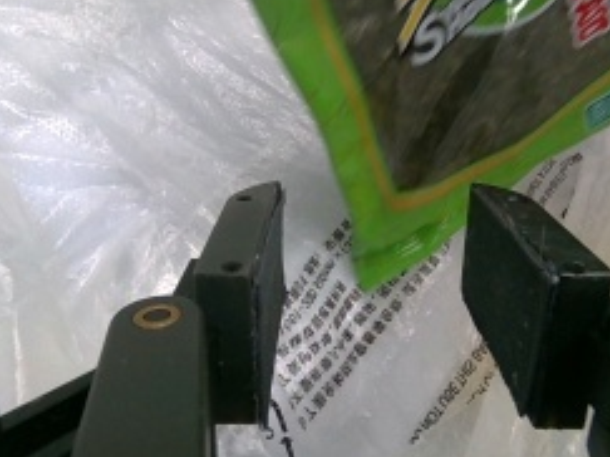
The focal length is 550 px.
### So how far away from us is pixel (64, 257) in this picture in centimetres? No need to be exact.
12 cm from the camera.

### Estimate depth: pixel (51, 66). (in centimetres) No need to be exact.
Roughly 14 cm from the viewpoint.

### Depth of pixel (601, 224) minus depth of pixel (259, 445) in centimetres? No need to be exact.
7 cm.

